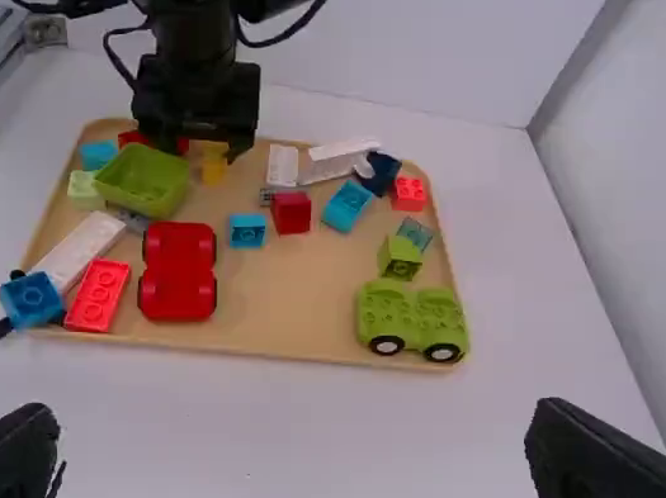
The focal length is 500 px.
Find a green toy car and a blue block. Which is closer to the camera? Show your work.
Green toy car: at (398, 319), depth ≈ 41.4 cm
Blue block: at (29, 298), depth ≈ 36.4 cm
Depths: 36.4 < 41.4
Answer: blue block
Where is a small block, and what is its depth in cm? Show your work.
Location: (91, 313)
Edges: (78, 289), (117, 304)
Size in the image = √((117 - 78)² + (304 - 289)²) = 42 px
Physical size ≈ 3.4 cm
Depth = focal length × physical size / size in the image = 500 × 3.4 / 42 = 40.5 cm
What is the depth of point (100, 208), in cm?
45.5
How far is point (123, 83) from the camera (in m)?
0.60
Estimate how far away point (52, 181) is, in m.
0.48
